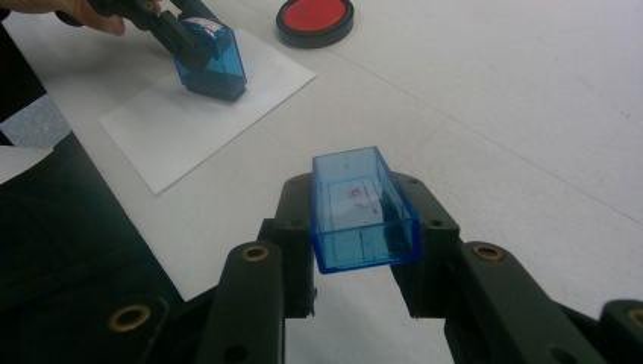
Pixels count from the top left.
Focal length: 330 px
Query: Of point (580,175) and point (190,131), which has the smaller depth?
Result: Point (580,175).
Query: Please determine how far apart point (484,251) and point (307,349) are.
Result: Roughly 0.119 metres.
Query: Please tell me the depth of point (15,132) as seen from the camera.
Result: Roughly 1.234 metres.
Query: Which is further off, point (307,349) or point (484,251)?
Result: Point (307,349).
Query: I'd like to know which is nearer the camera: point (352,81) or point (419,273).
Result: Point (419,273).
Query: Please give distance of point (419,273) from point (352,81).
Result: Roughly 0.204 metres.
Query: How much is the distance from point (580,175) to point (15,132)?
Result: Roughly 1.677 metres.
